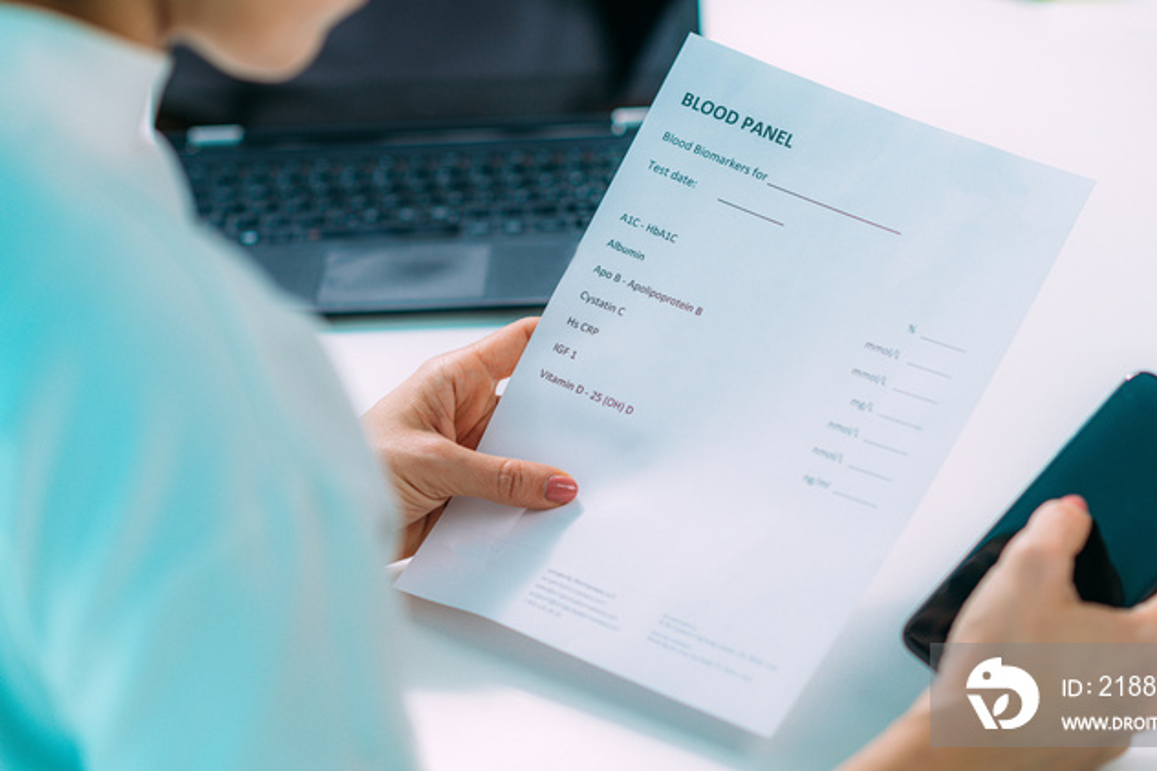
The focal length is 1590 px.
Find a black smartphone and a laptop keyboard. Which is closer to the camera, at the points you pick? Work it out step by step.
Black smartphone: at (1126, 495), depth ≈ 66.4 cm
Laptop keyboard: at (403, 191), depth ≈ 91.2 cm
Compare the depths: 66.4 < 91.2
Closer to the camera: black smartphone
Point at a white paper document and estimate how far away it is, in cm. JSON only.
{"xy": [749, 383], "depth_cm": 70.9}
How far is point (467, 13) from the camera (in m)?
0.952
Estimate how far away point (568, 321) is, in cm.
73.5
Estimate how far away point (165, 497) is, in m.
0.476
